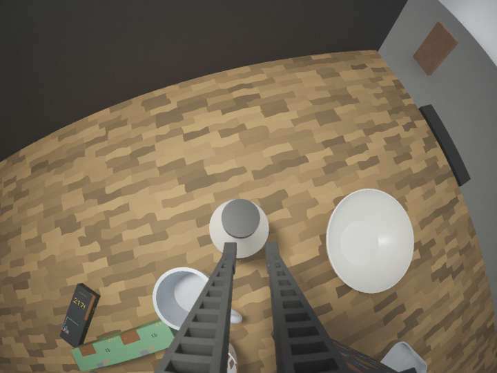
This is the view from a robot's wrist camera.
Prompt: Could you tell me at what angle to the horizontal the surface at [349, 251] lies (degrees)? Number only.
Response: 0

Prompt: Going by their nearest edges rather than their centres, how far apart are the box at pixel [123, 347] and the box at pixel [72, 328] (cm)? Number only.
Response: 0.5

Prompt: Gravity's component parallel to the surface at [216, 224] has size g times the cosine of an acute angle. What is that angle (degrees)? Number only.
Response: 25

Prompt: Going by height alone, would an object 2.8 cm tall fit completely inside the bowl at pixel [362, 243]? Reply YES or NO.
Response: YES

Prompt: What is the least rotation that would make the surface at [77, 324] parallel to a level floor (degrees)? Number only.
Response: 0

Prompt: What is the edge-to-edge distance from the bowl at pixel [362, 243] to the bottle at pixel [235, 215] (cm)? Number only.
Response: 8.8

